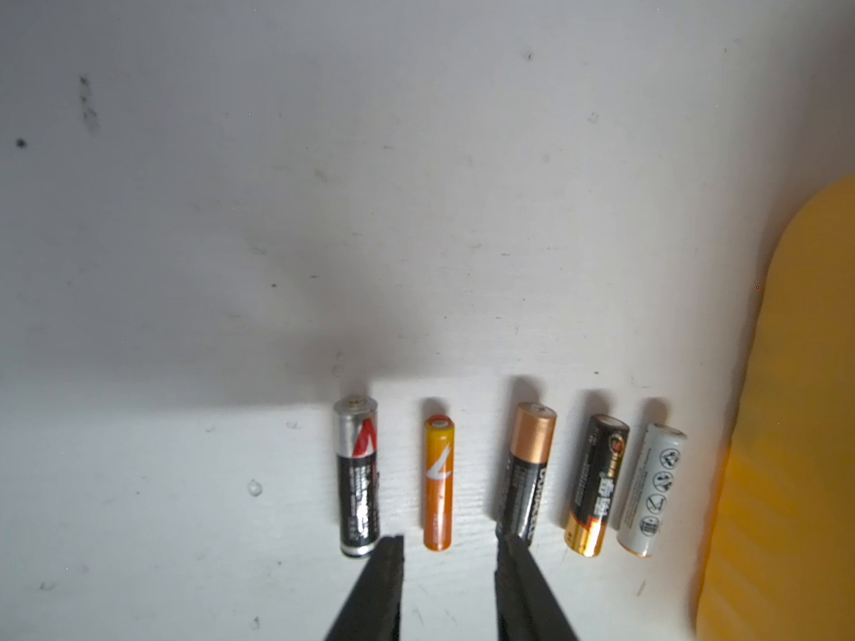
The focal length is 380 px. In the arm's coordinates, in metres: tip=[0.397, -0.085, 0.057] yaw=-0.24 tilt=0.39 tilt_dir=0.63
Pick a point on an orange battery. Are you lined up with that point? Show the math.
Orange battery: pixel (437, 425)
Where the gripper would land: (427, 477)
Gap right in the picture ~ 0.004 m
Gap up in the picture ~ 0.016 m
Picture right, in the arm's axes = (cos(yaw), sin(yaw)) = (cos(-0.24), sin(-0.24)) = (0.971, -0.238)
Picture up, in the arm's axes = (-sin(yaw), cos(yaw)) = (0.238, 0.971)
Move = gap right * picture right + gap up * picture up = 0.004 * (0.971, -0.238) + 0.016 * (0.238, 0.971) = (0.008, 0.015) m
New position = tip + move = (0.397, -0.085) + (0.008, 0.015) = (0.405, -0.070) m
Length of the move = sqrt(0.008**2 + 0.015**2) = 0.017 m
Lined up (within 0.02 m)? 0.017 < 0.02, so yes
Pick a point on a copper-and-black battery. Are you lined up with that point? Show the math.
Copper-and-black battery: pixel (608, 432)
Where the gripper would land: (427, 477)
Gap right in the picture ~ 0.066 m
Gap up in the picture ~ 0.010 m
Picture right, in the arm's axes = (cos(yaw), sin(yaw)) = (cos(-0.24), sin(-0.24)) = (0.971, -0.238)
Picture up, in the arm's axes = (-sin(yaw), cos(yaw)) = (0.238, 0.971)
Move = gap right * picture right + gap up * picture up = 0.066 * (0.971, -0.238) + 0.010 * (0.238, 0.971) = (0.066, -0.006) m
New position = tip + move = (0.397, -0.085) + (0.066, -0.006) = (0.463, -0.091) m
Length of the move = sqrt(0.066**2 + (-0.006)**2) = 0.066 m
Lined up (within 0.02 m)? 0.066 >= 0.02, so no
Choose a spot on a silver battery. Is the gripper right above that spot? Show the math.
Silver battery: pixel (661, 449)
Where the gripper would land: (427, 477)
Gap right in the picture ~ 0.089 m
Gap up in the picture ~ 0.000 m
Picture right, in the arm's axes = (cos(yaw), sin(yaw)) = (cos(-0.24), sin(-0.24)) = (0.971, -0.238)
Picture up, in the arm's axes = (-sin(yaw), cos(yaw)) = (0.238, 0.971)
Move = gap right * picture right + gap up * picture up = 0.089 * (0.971, -0.238) + 0.000 * (0.238, 0.971) = (0.086, -0.021) m
New position = tip + move = (0.397, -0.085) + (0.086, -0.021) = (0.483, -0.106) m
Length of the move = sqrt(0.086**2 + (-0.021)**2) = 0.089 m
Lined up (within 0.02 m)? 0.089 >= 0.02, so no
